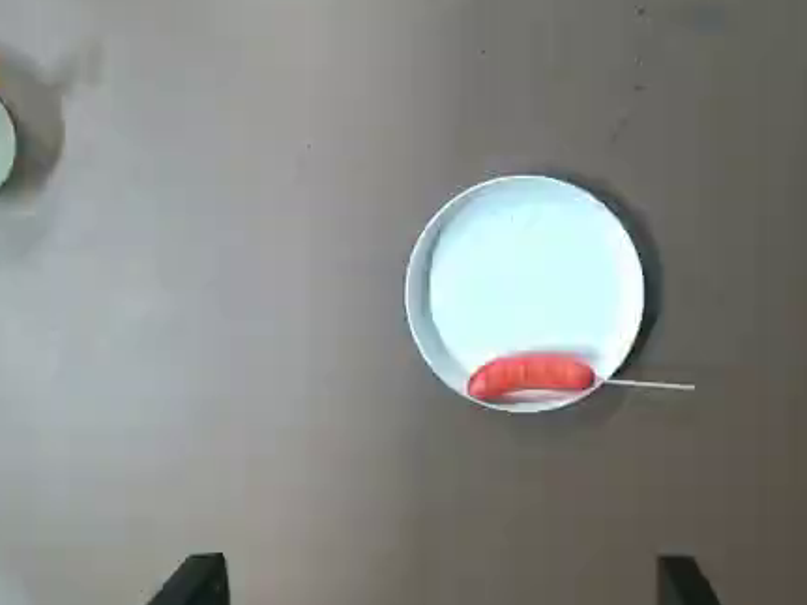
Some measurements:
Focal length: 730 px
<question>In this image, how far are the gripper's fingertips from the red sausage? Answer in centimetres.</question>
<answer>40.3</answer>
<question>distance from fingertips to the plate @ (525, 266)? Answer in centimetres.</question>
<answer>42.6</answer>
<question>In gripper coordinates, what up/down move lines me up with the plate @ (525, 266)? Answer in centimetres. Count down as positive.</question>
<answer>-3.9</answer>
